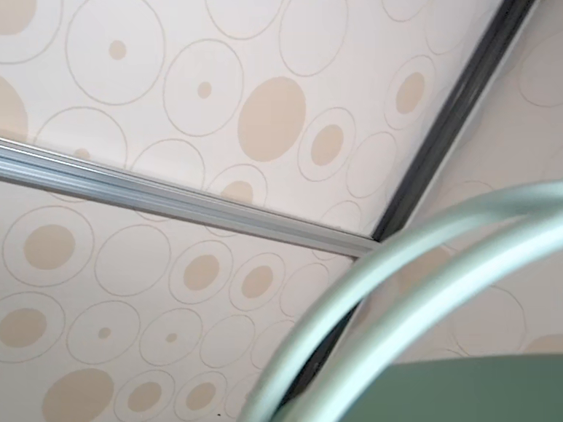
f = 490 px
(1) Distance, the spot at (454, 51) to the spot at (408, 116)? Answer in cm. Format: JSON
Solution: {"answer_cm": 10.8}
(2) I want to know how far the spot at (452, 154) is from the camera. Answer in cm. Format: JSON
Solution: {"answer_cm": 85.1}
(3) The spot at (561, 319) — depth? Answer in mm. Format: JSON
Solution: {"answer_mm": 690}
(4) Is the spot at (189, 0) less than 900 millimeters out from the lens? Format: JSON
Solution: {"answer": true}
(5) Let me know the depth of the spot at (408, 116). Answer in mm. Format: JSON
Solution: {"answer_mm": 805}
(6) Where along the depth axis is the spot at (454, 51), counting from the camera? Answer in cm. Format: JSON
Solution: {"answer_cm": 80.2}
